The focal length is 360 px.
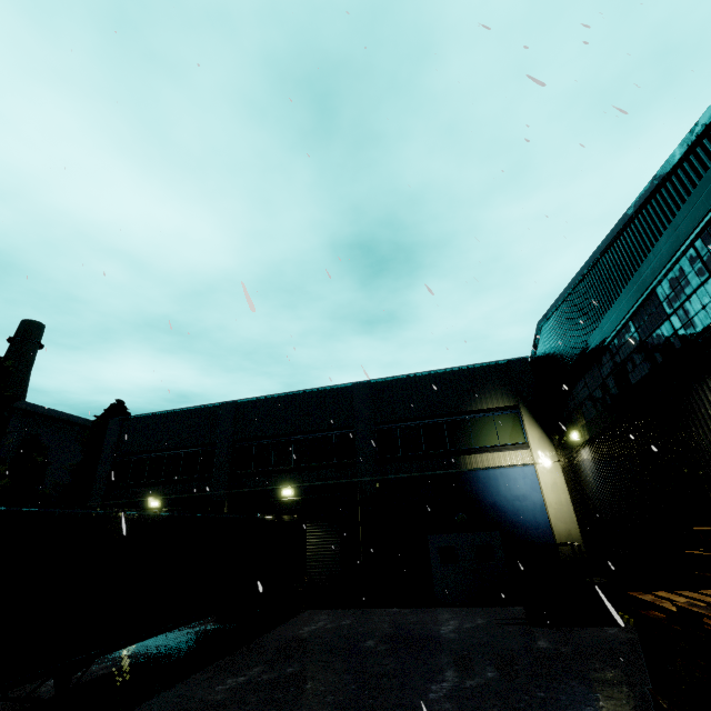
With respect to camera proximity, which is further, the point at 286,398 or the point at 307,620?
the point at 286,398

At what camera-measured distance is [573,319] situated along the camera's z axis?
11.9 metres

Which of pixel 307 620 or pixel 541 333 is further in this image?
pixel 541 333

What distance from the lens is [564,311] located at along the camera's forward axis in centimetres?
1259

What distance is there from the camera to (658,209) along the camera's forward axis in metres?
7.06

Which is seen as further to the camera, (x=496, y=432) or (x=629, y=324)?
(x=496, y=432)

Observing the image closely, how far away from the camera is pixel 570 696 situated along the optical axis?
6.59 metres

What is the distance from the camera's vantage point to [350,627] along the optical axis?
12.2m

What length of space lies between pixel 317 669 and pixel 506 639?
532cm

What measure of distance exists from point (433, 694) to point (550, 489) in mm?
10447

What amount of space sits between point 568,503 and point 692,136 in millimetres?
13447

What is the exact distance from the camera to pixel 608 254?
30.0 ft

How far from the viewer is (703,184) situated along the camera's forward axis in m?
5.89

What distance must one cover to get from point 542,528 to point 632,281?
10.9 metres

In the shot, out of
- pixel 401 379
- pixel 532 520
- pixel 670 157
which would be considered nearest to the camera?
pixel 670 157

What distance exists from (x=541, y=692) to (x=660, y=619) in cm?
381

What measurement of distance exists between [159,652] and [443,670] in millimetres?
8484

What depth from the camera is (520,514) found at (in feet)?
49.3

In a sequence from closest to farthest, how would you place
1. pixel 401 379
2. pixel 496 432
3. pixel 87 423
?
pixel 496 432, pixel 401 379, pixel 87 423

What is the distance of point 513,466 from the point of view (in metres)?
15.6

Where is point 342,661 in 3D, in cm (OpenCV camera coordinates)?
(-32, 777, 902)

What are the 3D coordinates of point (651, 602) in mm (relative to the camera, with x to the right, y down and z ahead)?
(3845, 3210, 4617)

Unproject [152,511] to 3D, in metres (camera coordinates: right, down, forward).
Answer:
(-4.83, 3.71, 8.46)
